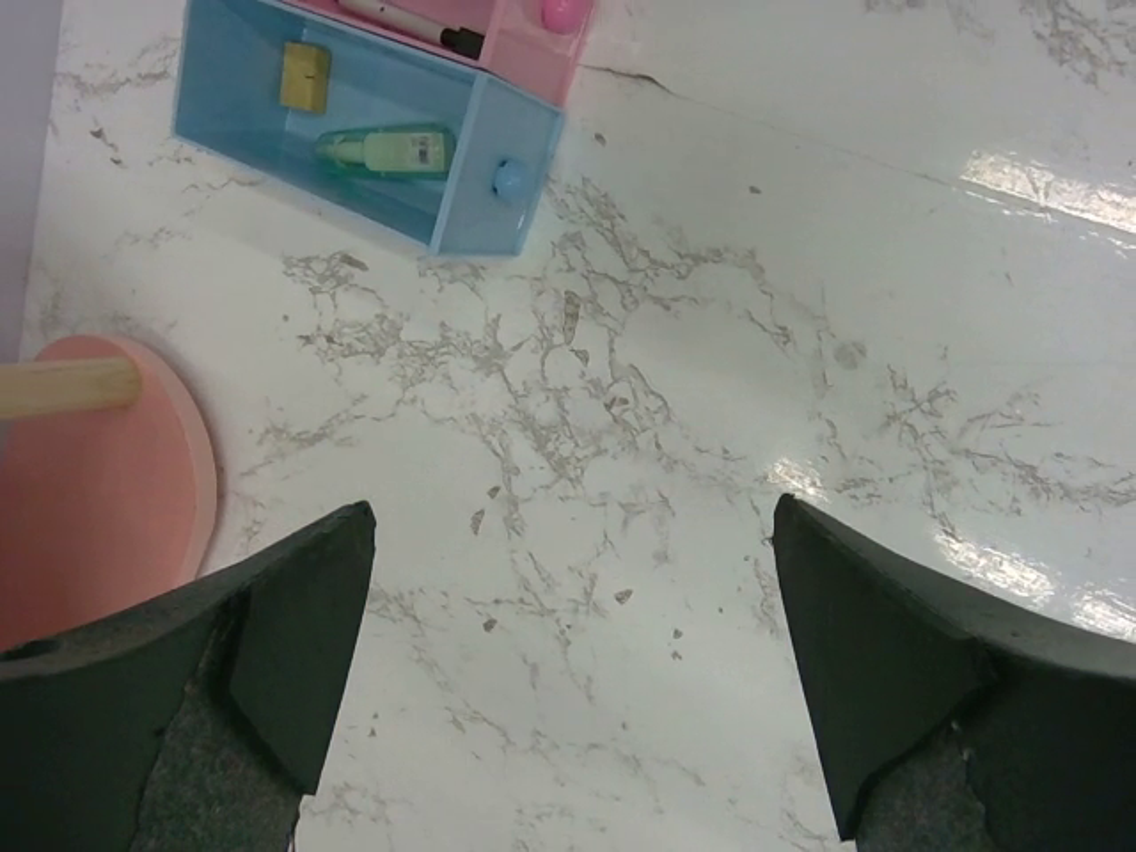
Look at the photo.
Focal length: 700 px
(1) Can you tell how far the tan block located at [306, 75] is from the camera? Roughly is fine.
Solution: 14in
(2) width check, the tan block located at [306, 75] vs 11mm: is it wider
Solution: Yep
